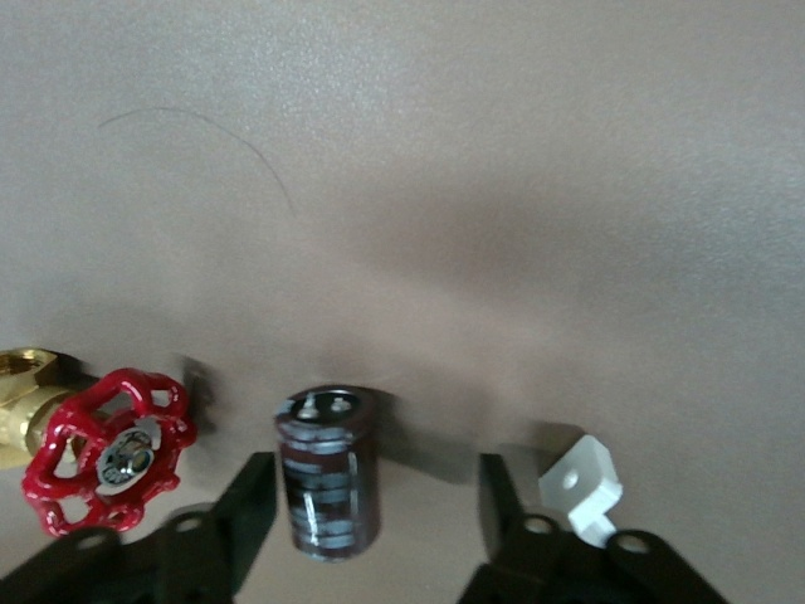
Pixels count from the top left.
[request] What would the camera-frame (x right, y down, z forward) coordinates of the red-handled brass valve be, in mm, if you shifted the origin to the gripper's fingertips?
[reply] (-74, -19, -21)
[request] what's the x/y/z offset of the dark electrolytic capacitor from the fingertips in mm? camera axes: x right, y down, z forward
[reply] (-12, -30, -30)
